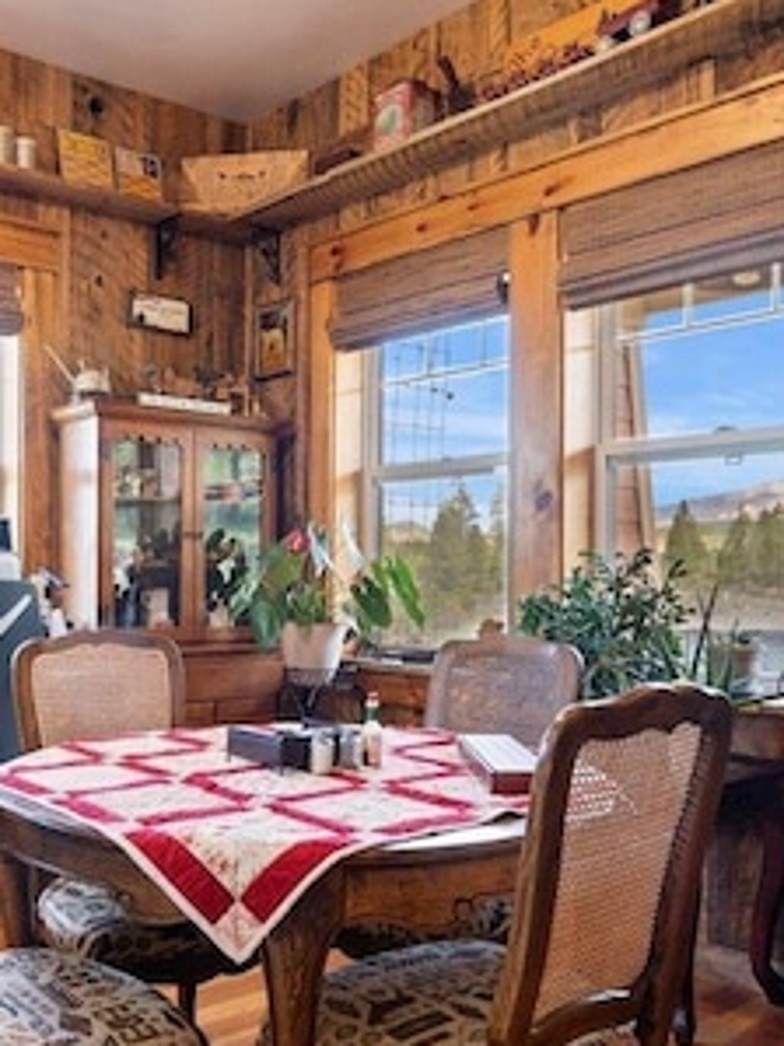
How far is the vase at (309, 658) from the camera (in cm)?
389.6
